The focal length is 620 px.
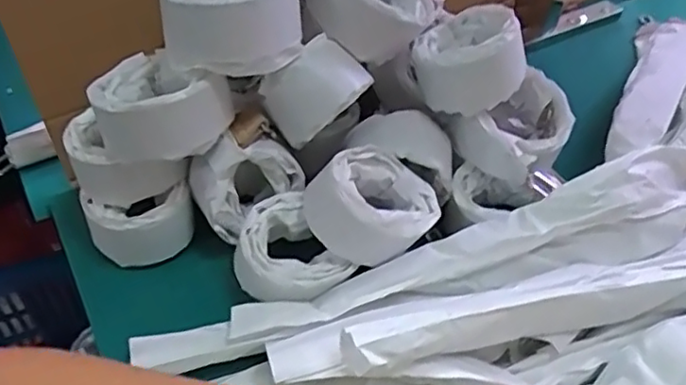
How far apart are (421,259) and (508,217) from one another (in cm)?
8.2

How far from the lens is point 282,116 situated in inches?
19.19

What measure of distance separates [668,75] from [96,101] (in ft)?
1.859

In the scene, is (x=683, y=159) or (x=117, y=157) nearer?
(x=117, y=157)

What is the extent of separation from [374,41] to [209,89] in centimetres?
15.3

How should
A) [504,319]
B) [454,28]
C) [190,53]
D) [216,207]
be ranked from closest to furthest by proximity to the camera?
[504,319] < [190,53] < [216,207] < [454,28]

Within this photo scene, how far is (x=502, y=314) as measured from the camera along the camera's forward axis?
0.393 metres

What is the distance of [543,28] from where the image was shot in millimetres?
797

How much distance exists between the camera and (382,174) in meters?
0.494

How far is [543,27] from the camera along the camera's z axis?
797mm

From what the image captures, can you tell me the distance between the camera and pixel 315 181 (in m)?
0.493

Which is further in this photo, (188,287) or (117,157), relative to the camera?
(188,287)

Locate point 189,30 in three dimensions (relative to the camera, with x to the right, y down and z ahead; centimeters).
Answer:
(-10.7, -11.3, 43.5)

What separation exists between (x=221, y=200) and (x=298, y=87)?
0.359 feet

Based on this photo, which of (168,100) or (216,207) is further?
(216,207)

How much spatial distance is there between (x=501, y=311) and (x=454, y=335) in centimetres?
3.5

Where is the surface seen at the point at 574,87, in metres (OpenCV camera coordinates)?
(0.281, -0.128, 0.753)

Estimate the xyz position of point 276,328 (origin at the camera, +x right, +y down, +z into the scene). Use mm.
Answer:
(-47, 96, 436)

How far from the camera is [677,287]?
0.446 m

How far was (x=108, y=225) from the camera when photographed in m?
0.492

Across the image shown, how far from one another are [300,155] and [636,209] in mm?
283

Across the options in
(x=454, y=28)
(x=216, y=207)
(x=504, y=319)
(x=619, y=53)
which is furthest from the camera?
(x=619, y=53)

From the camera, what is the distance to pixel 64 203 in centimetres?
60.2
